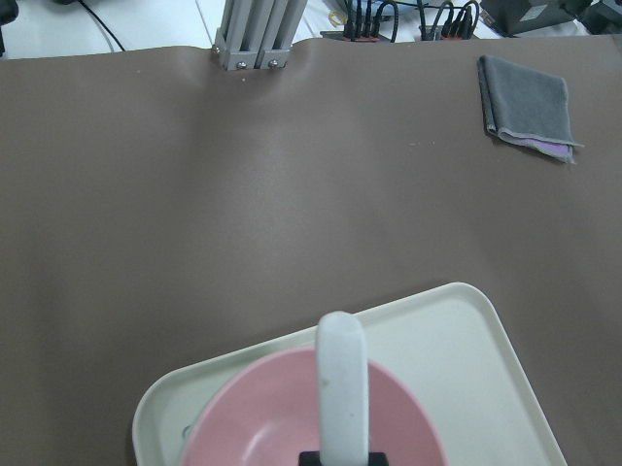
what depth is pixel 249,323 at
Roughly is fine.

34 cm

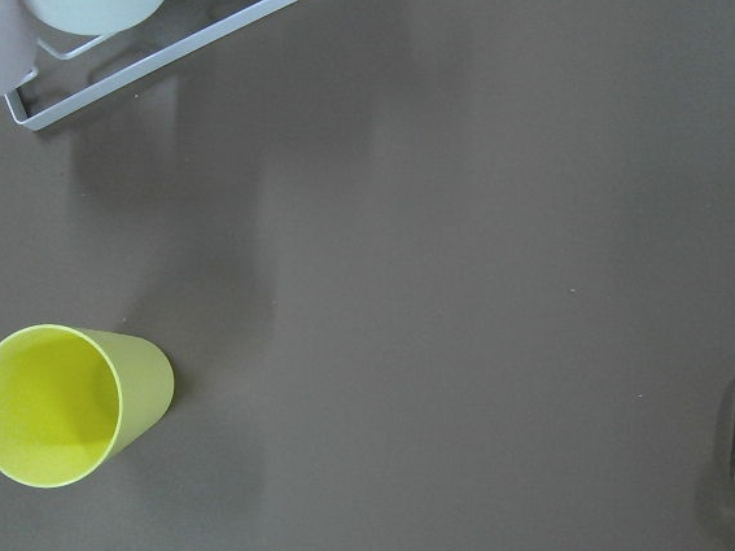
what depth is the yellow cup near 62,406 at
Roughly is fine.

34 cm

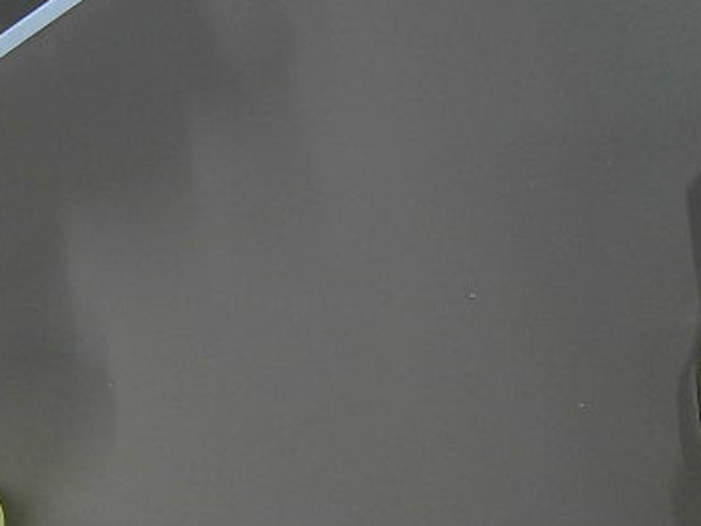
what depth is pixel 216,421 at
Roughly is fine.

39 cm

